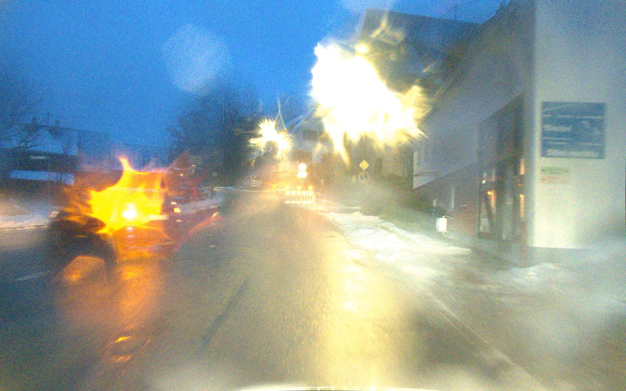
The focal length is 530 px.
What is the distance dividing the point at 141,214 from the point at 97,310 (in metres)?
5.24

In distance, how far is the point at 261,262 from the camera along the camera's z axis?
1099 centimetres

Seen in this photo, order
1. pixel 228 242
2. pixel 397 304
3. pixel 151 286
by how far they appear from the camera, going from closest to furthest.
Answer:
pixel 397 304 < pixel 151 286 < pixel 228 242

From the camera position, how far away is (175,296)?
7578mm

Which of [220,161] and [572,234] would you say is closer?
[572,234]

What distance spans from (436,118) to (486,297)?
14289mm

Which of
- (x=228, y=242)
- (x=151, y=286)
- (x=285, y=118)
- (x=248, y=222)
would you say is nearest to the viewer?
(x=151, y=286)

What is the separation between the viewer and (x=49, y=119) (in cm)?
2277

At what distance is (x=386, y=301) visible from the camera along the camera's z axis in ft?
24.4

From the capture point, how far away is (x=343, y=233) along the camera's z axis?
18.4m

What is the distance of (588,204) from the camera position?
33.2 ft

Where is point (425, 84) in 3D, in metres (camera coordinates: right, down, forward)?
(6.56, -6.25, 31.98)

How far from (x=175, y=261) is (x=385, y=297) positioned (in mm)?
5532

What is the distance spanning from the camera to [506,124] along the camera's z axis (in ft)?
48.5

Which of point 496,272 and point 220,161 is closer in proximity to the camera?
point 496,272

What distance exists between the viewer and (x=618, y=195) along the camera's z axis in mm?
10084

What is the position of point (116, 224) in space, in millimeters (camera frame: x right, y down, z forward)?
(-4495, 691, 11767)

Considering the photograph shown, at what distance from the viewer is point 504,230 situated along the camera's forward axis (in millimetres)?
12844

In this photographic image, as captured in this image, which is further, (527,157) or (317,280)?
(527,157)

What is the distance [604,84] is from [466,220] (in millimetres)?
6564

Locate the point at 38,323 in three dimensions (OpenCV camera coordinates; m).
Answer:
(-3.25, 1.45, 6.14)

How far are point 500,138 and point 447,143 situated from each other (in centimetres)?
597

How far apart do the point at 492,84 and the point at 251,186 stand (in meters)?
63.2
